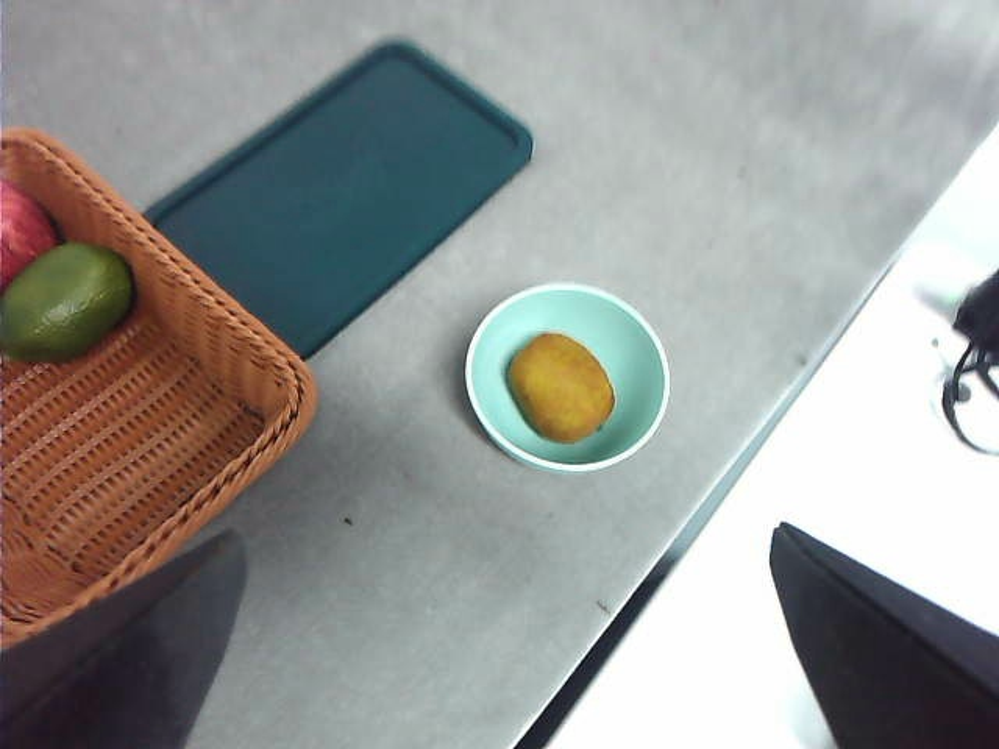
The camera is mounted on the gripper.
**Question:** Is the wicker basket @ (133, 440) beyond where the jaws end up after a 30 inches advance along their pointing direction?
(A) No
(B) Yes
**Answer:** A

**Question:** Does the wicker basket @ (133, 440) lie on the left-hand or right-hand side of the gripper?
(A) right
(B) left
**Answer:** B

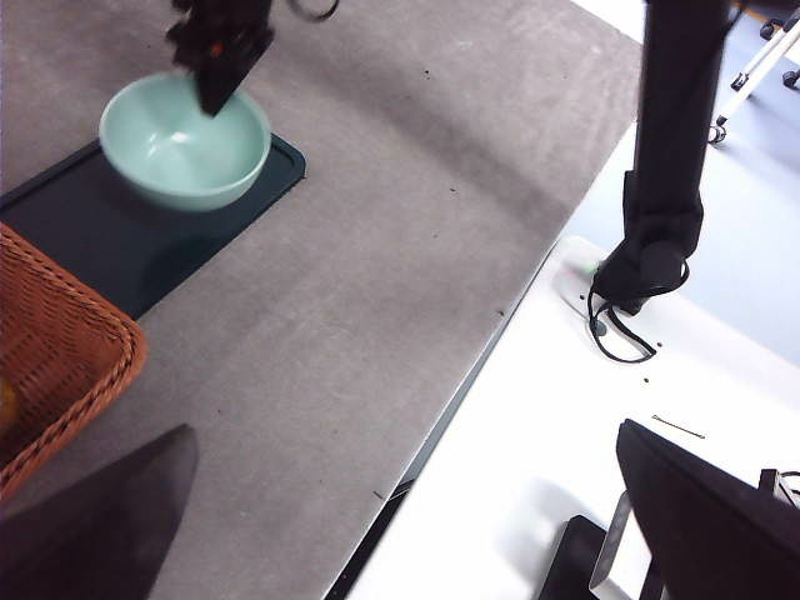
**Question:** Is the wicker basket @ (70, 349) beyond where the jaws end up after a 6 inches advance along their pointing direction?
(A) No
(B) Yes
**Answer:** B

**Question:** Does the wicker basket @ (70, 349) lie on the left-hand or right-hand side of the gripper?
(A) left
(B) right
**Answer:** A

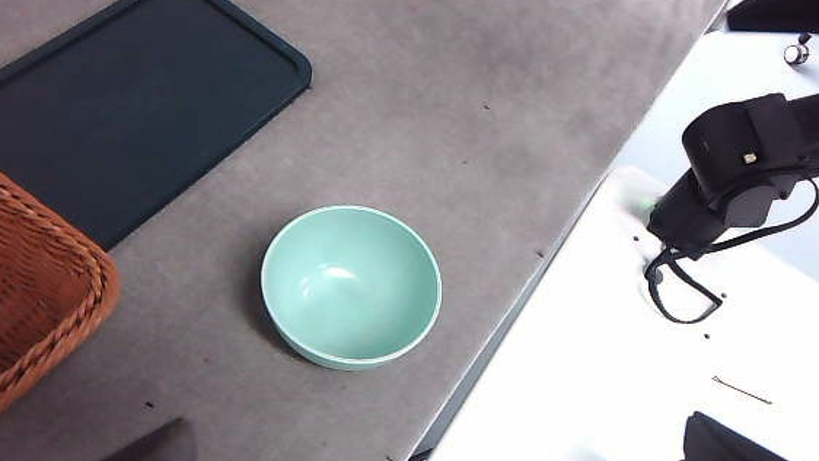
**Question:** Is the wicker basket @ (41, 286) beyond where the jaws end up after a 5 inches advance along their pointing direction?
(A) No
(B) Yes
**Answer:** B

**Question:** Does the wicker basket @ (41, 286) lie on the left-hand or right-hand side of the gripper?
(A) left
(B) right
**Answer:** A

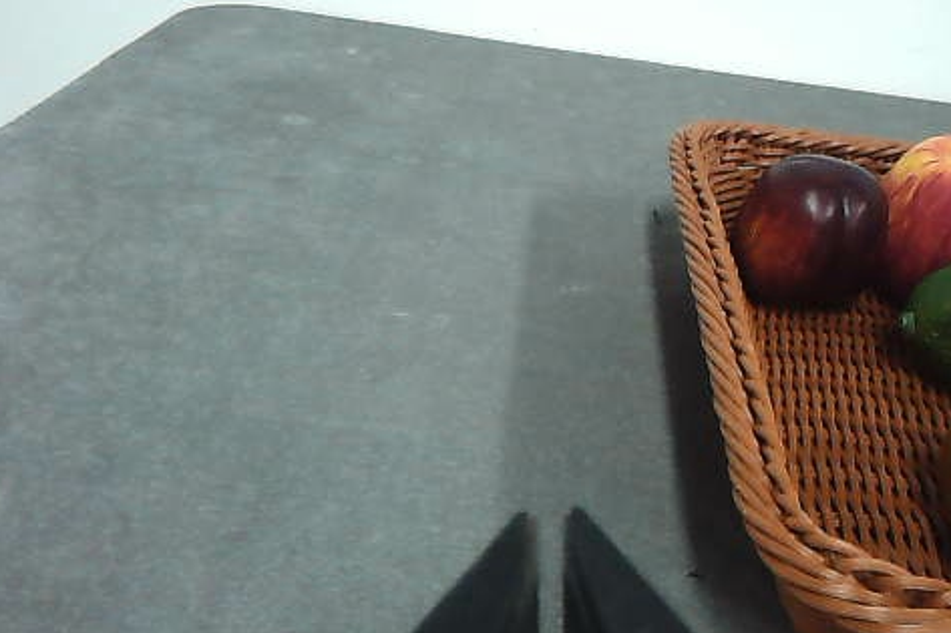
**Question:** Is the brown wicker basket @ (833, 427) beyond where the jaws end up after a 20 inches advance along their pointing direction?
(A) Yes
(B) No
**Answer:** B

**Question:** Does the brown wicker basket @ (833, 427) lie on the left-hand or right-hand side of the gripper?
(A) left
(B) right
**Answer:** B

